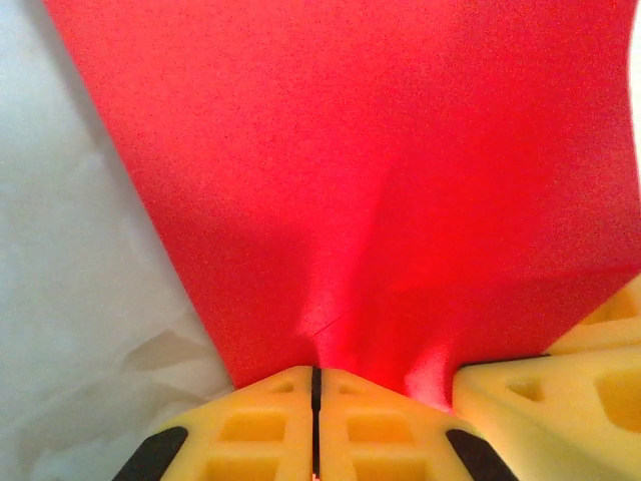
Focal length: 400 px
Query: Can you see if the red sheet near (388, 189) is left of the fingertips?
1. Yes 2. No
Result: 2. No
